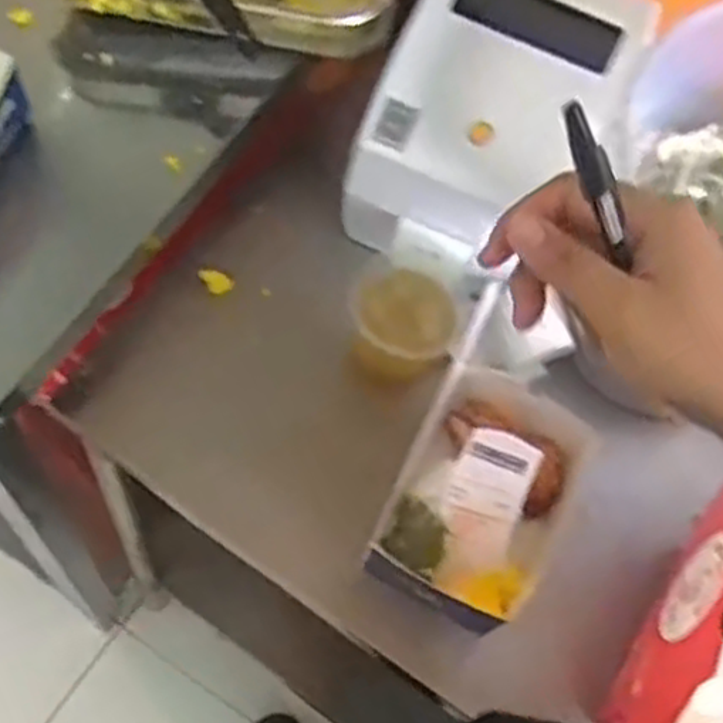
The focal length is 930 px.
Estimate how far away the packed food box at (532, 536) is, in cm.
73.3
